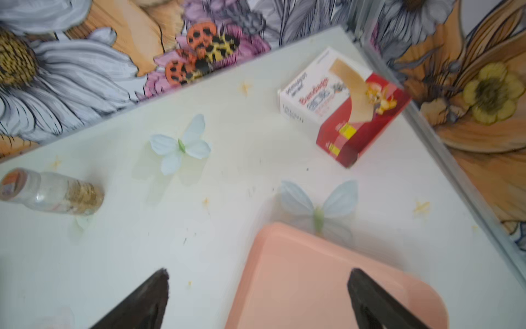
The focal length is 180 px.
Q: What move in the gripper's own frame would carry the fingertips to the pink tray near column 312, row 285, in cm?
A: 6.4 cm to the right, 12.6 cm down and 7.9 cm forward.
